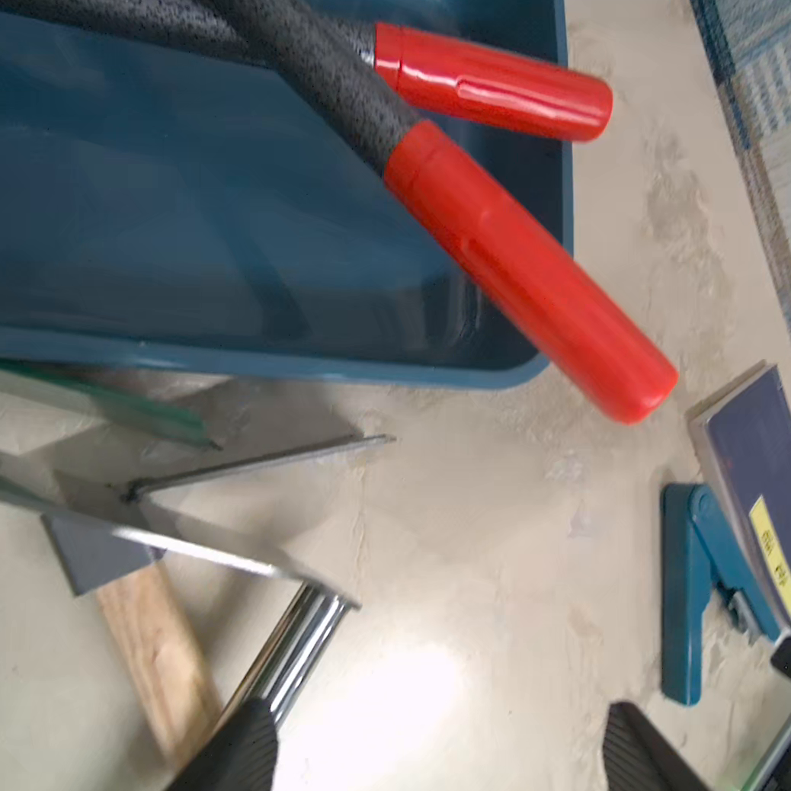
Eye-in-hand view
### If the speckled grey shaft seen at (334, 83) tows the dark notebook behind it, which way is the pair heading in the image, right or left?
left

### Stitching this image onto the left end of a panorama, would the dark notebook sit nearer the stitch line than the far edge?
yes

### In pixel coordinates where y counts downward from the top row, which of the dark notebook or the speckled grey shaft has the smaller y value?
the speckled grey shaft

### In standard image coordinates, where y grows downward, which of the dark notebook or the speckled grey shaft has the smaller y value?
the speckled grey shaft

